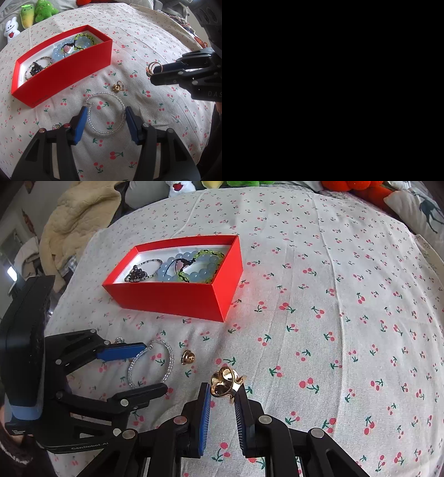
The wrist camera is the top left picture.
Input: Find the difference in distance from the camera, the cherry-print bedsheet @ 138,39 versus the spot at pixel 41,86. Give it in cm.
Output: 12.1 centimetres
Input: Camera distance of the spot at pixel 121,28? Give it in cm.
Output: 24.0 centimetres
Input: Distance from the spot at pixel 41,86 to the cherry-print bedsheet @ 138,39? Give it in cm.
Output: 26.1 centimetres
